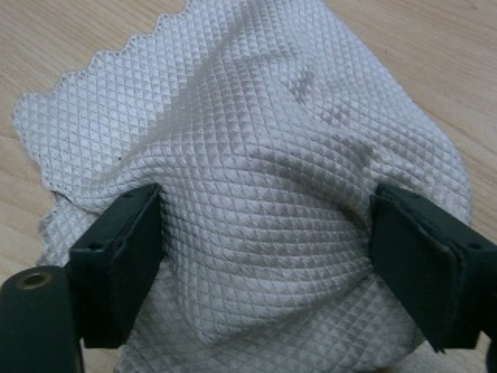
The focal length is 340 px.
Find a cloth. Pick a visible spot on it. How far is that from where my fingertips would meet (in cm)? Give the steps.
Where the fingertips would meet: at (264, 212), depth: about 11.2 cm
Cloth: at (244, 109), depth: about 8.0 cm
Forward = object depth - fingertip depth = 8.0 - 11.2 = -3.2 cm
Right of the fingertips: about -0.7 cm
Down from the fingertips: about -2.7 cm
Distance = sqrt(forward^2 + right^2 + down^2) = sqrt((-3.2)^2 + (-0.7)^2 + (-2.7)^2) = 4.2 cm
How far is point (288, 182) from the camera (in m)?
0.075
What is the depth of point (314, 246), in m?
0.078
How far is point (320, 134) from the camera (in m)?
0.078
